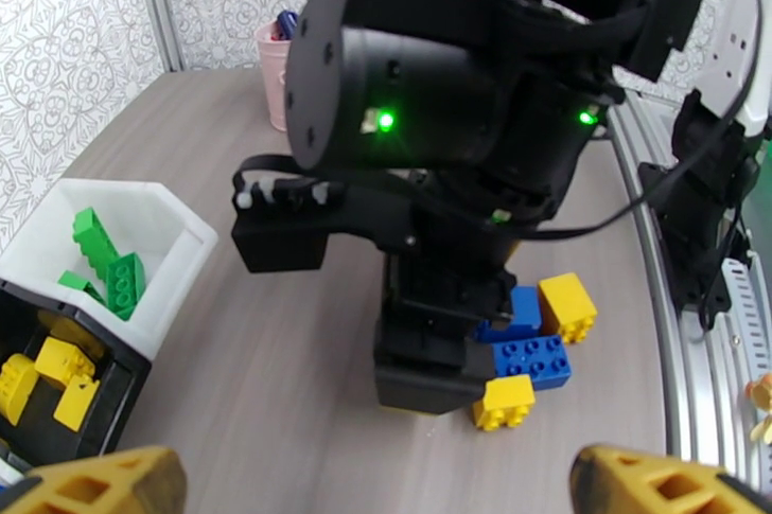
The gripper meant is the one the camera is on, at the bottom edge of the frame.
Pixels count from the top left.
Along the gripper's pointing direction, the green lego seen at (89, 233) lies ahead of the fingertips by 23.4 centimeters.
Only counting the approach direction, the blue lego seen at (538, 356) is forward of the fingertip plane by 15.5 centimeters.
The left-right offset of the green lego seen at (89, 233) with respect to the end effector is 23.4 centimeters left.
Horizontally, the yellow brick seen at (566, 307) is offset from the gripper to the right.
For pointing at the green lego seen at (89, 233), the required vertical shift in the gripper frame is down.
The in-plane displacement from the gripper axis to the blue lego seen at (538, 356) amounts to 11.0 centimeters right and 9.3 centimeters down.
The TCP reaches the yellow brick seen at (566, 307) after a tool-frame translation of 13.4 centimeters right, 6.9 centimeters down and 17.6 centimeters forward.
